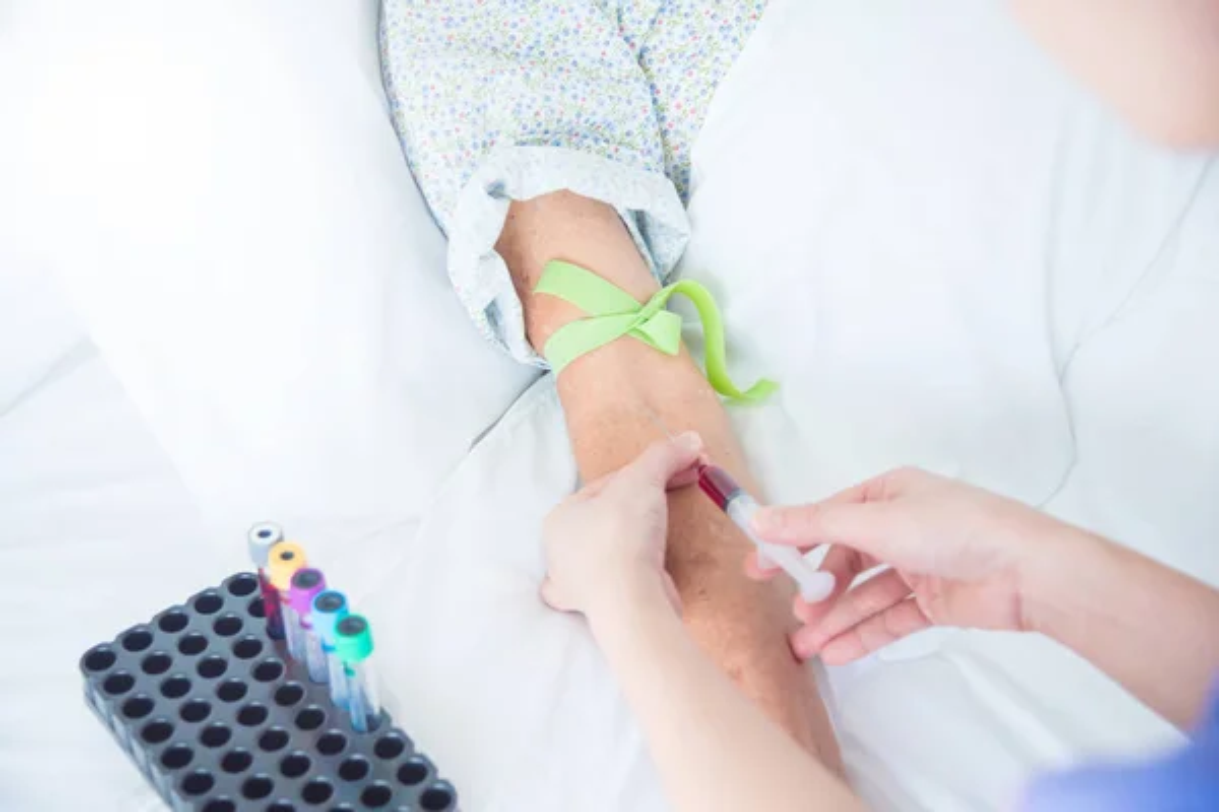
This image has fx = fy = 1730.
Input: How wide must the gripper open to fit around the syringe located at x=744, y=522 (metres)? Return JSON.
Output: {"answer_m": 0.018}
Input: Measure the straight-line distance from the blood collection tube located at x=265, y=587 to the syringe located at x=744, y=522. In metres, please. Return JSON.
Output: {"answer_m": 0.241}
